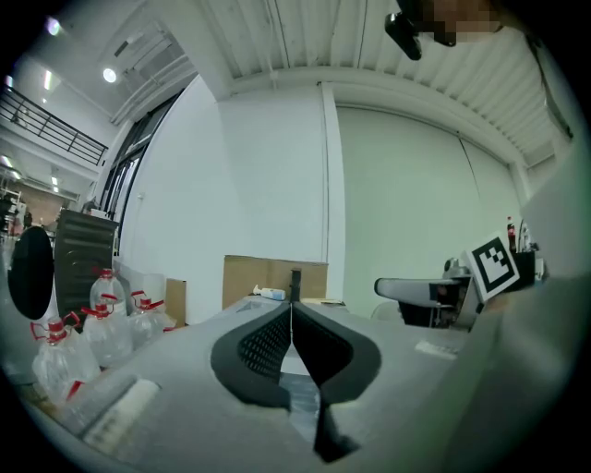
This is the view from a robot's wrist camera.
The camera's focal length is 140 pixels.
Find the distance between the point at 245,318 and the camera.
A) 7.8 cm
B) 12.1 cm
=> A) 7.8 cm
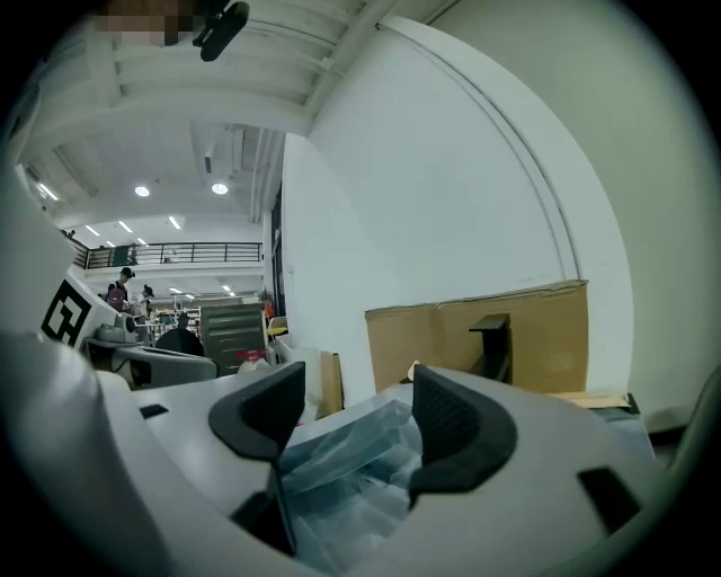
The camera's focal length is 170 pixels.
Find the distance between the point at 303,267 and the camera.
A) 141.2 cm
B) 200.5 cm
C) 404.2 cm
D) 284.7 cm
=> A) 141.2 cm
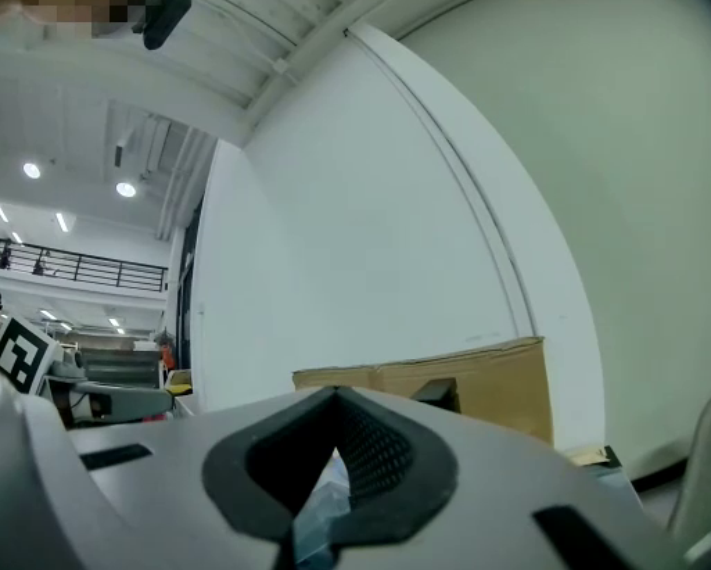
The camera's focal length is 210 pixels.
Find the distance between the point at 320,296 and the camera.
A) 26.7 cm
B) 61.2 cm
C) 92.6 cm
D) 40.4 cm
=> B) 61.2 cm
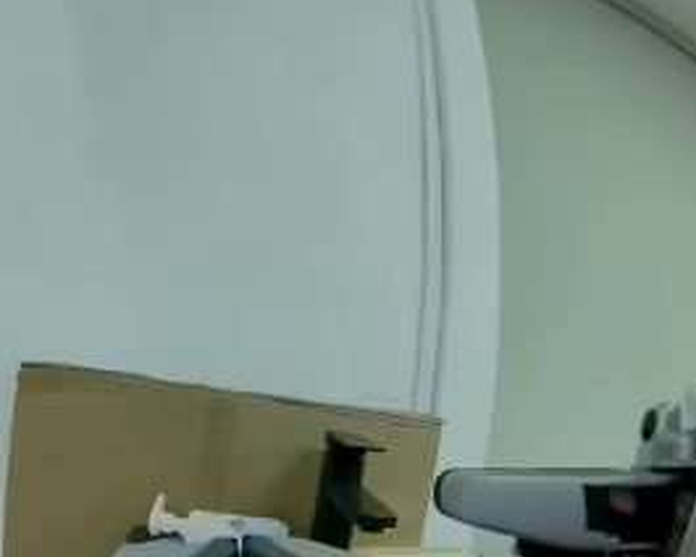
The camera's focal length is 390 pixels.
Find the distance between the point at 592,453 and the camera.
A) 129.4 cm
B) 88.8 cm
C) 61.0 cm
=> B) 88.8 cm
